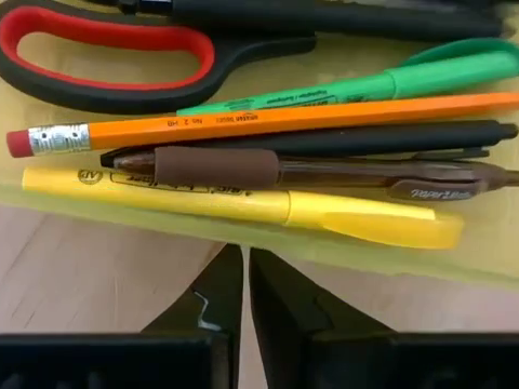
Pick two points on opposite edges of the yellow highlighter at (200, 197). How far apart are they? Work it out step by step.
True size ≈ 13.1 cm
Edges: (24, 174), (460, 233)
Size in the image = √((460 - 24)² + (233 - 174)²) = 440 px
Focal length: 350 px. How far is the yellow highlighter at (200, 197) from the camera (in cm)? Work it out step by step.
Distance = focal length × true size / size in the image = 350 × 13.1 / 440 = 10.4 cm
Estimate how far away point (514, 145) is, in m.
0.143
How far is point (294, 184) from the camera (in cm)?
10.7
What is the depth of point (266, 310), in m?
0.082
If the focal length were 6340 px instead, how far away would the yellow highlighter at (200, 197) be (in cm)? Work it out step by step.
Distance = focal length × true size / size in the image = 6340 × 13.1 / 440 = 188.8 cm
